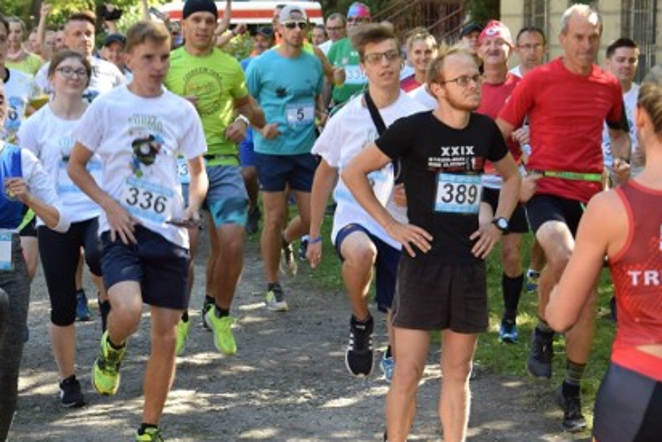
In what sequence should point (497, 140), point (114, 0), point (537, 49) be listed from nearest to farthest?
point (497, 140) → point (537, 49) → point (114, 0)

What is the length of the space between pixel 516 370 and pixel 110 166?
3236 millimetres

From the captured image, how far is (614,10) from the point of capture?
26.7m

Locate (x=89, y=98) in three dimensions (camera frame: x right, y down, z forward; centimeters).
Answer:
(-178, -90, 1157)

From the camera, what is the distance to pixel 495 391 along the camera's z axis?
943 cm

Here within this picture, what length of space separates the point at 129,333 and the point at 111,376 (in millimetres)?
538

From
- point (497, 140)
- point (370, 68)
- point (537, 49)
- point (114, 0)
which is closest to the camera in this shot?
point (497, 140)

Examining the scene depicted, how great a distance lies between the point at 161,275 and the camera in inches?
308

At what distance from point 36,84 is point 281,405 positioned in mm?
3689

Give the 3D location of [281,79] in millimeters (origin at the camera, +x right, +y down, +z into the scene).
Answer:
(-405, -1169, 12970)

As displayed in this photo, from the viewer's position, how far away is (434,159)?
23.2 ft

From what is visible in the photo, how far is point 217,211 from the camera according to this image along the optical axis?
424 inches

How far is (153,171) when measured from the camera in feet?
26.1

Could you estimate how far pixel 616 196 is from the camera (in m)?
4.53

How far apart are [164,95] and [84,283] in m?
5.99

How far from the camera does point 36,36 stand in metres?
18.4

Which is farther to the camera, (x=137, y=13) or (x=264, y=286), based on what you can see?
(x=137, y=13)

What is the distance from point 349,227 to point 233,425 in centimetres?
128

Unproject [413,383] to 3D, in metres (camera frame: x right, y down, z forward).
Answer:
(0.38, 0.74, 7.13)

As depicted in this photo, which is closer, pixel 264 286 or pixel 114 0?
pixel 264 286

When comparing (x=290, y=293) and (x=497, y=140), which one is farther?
(x=290, y=293)

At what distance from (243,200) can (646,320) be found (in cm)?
653

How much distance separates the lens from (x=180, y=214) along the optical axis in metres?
8.04
